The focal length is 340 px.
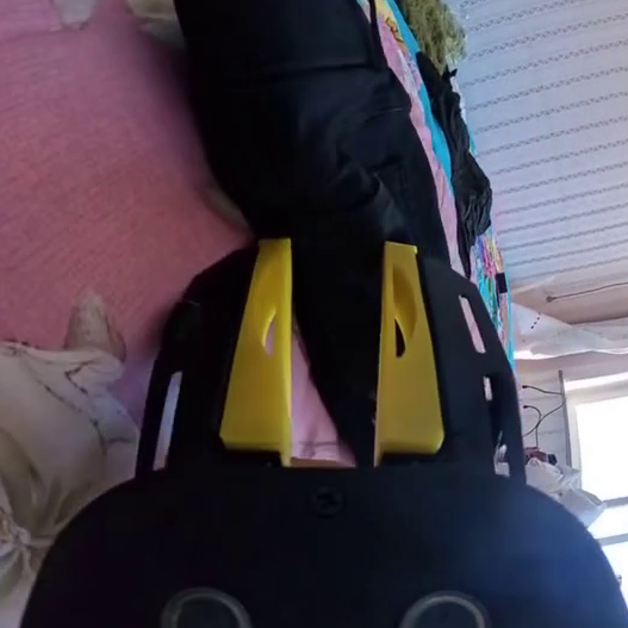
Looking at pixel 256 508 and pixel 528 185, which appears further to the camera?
pixel 528 185

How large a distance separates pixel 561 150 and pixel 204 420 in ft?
6.695

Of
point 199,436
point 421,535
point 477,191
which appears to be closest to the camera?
point 421,535

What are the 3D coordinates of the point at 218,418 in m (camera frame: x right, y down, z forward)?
(-0.021, 0.023, 0.072)

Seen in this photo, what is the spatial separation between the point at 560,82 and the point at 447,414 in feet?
6.363

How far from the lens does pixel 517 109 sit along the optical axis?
1302mm

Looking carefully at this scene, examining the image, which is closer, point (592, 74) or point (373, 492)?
point (373, 492)

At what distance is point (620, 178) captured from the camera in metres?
1.269

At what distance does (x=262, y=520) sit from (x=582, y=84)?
2.010 meters

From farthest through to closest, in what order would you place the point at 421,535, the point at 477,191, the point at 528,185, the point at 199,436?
the point at 528,185 → the point at 477,191 → the point at 199,436 → the point at 421,535

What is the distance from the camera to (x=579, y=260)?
1.724 metres

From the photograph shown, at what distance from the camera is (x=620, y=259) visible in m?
1.584

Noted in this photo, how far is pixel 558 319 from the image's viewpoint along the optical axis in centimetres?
193.1

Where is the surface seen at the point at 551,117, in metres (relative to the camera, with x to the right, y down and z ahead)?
(1.231, -0.955, 1.251)

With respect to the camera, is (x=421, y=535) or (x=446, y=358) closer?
(x=421, y=535)

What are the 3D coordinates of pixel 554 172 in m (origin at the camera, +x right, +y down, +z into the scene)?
(1.334, -0.722, 1.439)

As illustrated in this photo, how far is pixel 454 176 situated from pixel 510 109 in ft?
3.621

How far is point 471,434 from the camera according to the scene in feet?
0.219

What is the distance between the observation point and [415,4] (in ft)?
2.070

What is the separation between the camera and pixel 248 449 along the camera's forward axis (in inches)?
2.72

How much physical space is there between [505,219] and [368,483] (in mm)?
2130

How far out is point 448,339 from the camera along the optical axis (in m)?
0.084

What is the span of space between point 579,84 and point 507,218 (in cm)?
89.3
